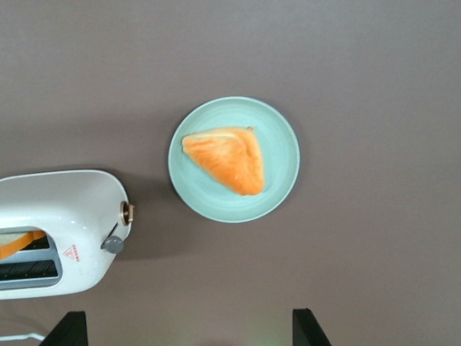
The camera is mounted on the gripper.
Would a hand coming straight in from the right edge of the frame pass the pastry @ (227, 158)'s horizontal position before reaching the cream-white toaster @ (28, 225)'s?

yes

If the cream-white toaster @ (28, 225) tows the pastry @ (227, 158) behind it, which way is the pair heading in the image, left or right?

left

